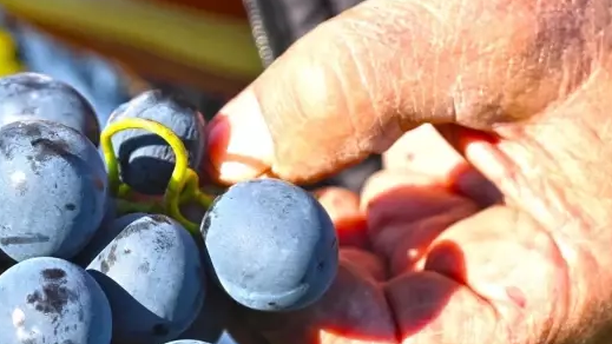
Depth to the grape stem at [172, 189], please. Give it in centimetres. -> 33.2 cm from the camera.
